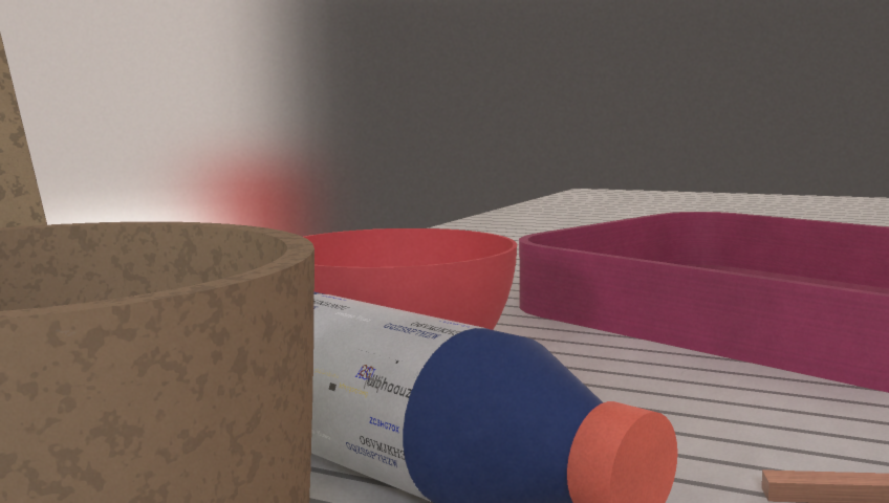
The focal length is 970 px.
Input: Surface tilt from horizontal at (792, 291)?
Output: Approximately 90 degrees.
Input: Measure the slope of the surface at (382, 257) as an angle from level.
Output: Approximately 79 degrees.
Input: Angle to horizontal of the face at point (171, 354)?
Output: Approximately 88 degrees.
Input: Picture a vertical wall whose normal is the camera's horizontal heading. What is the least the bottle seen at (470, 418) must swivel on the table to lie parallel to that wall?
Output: Approximately 45 degrees.
